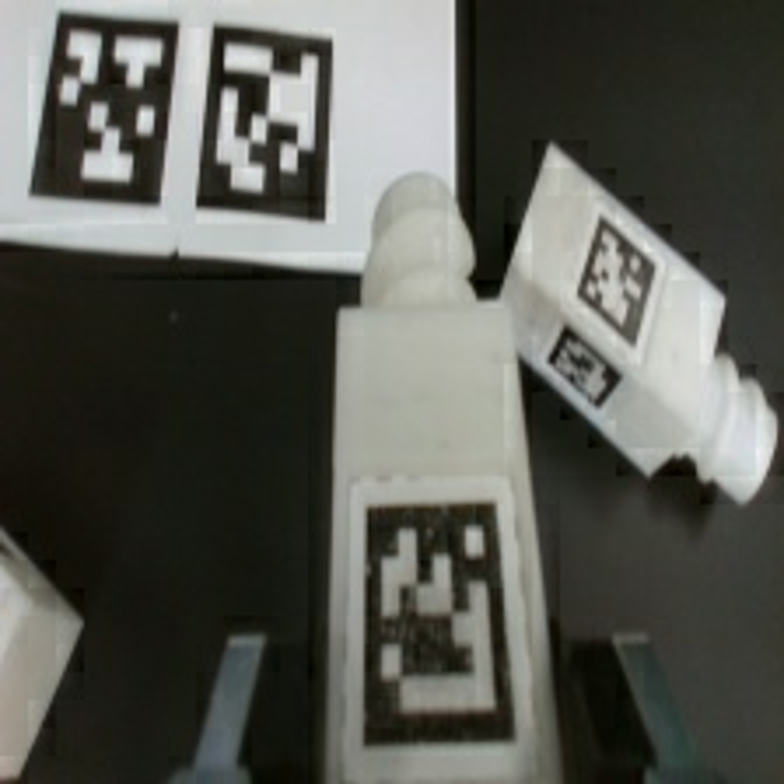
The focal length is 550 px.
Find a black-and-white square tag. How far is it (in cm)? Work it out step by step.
Pixel: (264, 148)
Opposite edges: (209, 117), (327, 129)
Apparent size = √((327 − 209)² + (129 − 117)²) = 119 px
Actual size ≈ 4.5 cm
Distance from the camera = focal length × actual size ÷ apparent size = 550 × 4.5 ÷ 119 = 20.8 cm
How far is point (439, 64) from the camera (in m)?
0.224
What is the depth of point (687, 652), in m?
0.186
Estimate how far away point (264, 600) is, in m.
0.181
